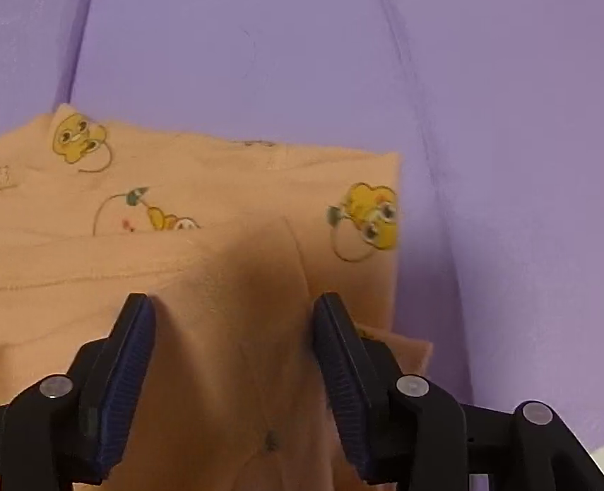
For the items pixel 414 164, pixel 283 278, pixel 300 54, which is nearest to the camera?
pixel 283 278

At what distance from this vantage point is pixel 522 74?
16.5cm

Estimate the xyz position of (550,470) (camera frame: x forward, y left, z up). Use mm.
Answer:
(61, -46, -41)

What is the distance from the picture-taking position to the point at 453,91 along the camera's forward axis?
0.538ft

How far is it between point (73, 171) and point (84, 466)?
123mm

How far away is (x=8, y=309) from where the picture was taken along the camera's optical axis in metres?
0.133

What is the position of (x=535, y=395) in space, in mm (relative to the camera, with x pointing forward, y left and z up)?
(125, -79, -51)

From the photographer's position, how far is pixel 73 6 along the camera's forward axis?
20.1 centimetres

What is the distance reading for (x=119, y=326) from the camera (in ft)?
0.323

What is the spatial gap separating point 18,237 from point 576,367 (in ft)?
0.694

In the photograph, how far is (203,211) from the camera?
144mm

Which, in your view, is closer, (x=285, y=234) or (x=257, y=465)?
(x=257, y=465)

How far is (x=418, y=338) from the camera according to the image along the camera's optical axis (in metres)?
0.134

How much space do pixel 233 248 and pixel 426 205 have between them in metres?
0.068

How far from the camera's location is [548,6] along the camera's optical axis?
0.579 feet

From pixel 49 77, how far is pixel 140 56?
53 millimetres

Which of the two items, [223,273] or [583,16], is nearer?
[223,273]

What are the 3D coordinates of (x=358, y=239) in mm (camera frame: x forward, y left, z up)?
(138, -18, 2)

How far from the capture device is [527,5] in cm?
17.7

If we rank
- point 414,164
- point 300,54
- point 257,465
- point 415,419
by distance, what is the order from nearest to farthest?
1. point 415,419
2. point 257,465
3. point 414,164
4. point 300,54

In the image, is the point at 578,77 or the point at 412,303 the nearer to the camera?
the point at 412,303

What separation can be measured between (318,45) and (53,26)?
15.6cm

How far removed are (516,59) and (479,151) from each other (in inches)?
2.22
